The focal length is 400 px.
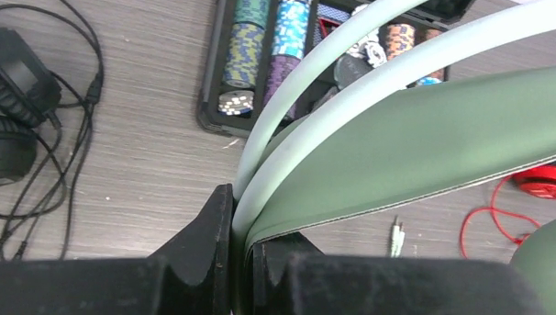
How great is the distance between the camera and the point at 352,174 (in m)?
0.096

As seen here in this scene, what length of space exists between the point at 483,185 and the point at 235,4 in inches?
18.67

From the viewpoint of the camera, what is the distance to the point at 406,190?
93mm

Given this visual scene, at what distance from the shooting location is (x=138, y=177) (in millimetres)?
452

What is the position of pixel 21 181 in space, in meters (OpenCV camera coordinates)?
(-0.277, 0.026, 0.406)

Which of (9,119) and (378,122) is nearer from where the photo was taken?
(378,122)

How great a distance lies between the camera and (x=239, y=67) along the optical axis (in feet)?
1.437

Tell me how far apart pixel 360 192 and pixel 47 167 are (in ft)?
1.379

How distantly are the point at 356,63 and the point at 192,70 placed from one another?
0.206 metres

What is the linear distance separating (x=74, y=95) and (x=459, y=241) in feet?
1.879

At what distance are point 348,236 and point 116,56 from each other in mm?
378

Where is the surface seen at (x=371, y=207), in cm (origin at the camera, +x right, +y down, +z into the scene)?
(2.1, 1.1, 9.3)

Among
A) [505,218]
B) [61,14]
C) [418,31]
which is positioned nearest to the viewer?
[61,14]

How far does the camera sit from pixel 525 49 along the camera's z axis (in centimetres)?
70.5

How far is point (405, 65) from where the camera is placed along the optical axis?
0.082 metres

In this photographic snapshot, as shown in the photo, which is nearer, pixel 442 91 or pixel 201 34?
pixel 442 91

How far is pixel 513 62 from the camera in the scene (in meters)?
0.693

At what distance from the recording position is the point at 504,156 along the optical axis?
0.301 ft

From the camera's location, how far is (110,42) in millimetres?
450

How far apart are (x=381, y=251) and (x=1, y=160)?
18.62 inches

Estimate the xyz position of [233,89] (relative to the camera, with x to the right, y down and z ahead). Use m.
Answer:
(-0.052, -0.078, 0.451)

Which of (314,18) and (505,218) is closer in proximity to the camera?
(314,18)

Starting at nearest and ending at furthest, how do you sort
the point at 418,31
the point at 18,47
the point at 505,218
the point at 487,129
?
the point at 487,129, the point at 18,47, the point at 418,31, the point at 505,218
